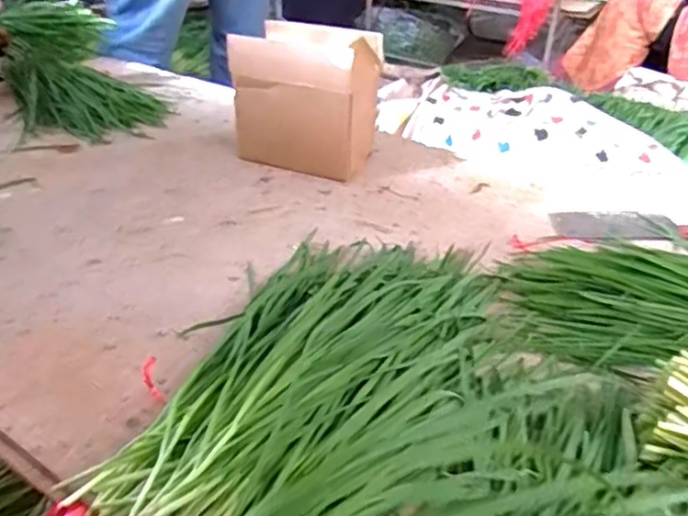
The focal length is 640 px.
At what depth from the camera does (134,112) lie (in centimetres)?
133.4

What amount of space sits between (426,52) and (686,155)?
4.632 ft

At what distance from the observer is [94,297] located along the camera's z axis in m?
0.826

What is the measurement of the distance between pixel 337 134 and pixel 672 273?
1.810ft

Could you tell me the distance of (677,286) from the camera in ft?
2.452

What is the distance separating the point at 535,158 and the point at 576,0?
104.8cm

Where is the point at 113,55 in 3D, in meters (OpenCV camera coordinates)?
(-0.606, -0.532, 1.682)

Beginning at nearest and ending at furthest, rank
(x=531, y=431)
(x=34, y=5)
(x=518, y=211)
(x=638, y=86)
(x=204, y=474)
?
1. (x=204, y=474)
2. (x=531, y=431)
3. (x=518, y=211)
4. (x=34, y=5)
5. (x=638, y=86)

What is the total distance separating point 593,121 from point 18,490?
1500mm

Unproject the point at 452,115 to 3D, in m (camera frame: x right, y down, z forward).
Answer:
(0.298, -0.393, 1.762)

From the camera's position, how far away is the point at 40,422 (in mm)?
644

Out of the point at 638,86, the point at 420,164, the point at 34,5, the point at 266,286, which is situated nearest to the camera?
the point at 266,286

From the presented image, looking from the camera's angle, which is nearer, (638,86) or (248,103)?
(248,103)

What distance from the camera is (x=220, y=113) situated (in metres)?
1.391

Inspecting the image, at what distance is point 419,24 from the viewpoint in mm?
2687

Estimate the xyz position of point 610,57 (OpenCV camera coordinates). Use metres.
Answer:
(0.921, -0.694, 2.216)

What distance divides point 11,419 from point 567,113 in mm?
1508

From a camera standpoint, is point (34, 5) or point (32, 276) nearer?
point (32, 276)

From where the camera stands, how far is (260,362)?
627 millimetres

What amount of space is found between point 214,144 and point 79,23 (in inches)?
21.25

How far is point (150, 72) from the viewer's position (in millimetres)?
1659

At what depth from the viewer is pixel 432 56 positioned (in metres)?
2.739

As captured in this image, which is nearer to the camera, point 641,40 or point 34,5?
point 34,5
